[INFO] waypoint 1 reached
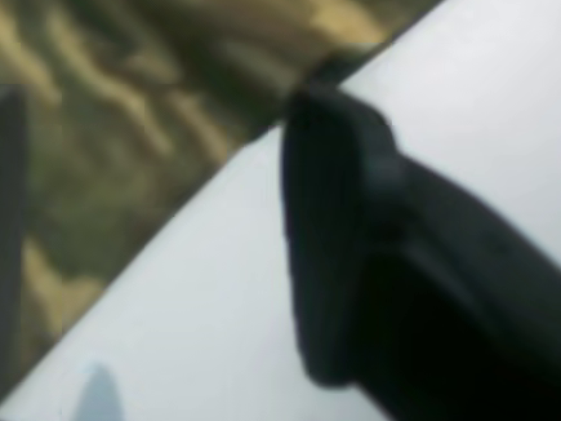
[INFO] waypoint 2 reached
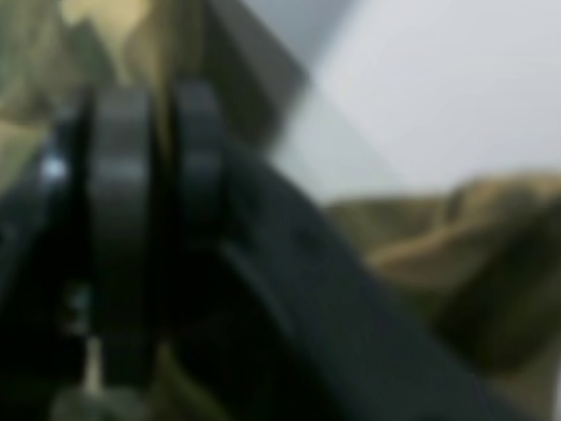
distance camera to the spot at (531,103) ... 0.17 m.
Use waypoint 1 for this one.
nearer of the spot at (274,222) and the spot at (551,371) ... The spot at (551,371).
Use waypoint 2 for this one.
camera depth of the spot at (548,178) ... 0.17 m.
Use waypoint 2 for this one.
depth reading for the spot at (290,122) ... 0.19 m.
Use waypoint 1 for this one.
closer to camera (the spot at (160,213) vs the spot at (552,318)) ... The spot at (552,318).
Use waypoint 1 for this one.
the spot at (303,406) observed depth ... 0.19 m.
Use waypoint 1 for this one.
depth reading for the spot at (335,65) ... 0.19 m.
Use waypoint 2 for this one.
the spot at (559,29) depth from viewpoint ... 0.17 m.
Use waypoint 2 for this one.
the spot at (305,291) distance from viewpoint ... 0.08 m.
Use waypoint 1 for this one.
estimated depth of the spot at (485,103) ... 0.20 m.
